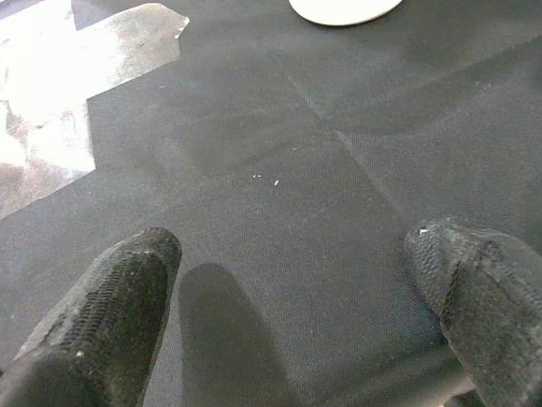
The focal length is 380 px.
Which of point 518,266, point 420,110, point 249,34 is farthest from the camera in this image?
point 249,34

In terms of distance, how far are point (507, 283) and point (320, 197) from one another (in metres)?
0.067

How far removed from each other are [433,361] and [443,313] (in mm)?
18

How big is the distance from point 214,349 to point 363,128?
0.294ft

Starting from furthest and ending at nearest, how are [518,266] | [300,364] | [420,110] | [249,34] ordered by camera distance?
[249,34], [420,110], [300,364], [518,266]

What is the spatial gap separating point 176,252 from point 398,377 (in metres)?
0.064

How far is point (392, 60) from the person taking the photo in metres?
0.151

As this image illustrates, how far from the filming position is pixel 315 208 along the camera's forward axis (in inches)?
4.89

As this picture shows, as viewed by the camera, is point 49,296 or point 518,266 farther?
point 49,296

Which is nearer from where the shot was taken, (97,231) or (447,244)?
(447,244)

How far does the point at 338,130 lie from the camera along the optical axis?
0.139 meters

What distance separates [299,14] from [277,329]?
140 millimetres

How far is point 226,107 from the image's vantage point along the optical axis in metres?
0.159

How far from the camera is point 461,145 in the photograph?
125 mm

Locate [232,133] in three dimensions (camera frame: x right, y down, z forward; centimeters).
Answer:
(-1.6, -2.8, 15.0)

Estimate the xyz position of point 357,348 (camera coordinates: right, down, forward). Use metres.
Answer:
(0.023, 0.038, 0.099)

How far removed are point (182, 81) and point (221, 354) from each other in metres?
0.122

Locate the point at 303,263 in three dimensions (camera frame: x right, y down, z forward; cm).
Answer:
(1.0, 1.8, 11.5)

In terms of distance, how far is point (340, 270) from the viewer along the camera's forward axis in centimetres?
11.1

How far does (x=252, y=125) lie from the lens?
0.150 metres

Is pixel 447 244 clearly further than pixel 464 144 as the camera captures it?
No

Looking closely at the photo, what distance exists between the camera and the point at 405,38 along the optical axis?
15.6 centimetres

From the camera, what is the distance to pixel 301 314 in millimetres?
107
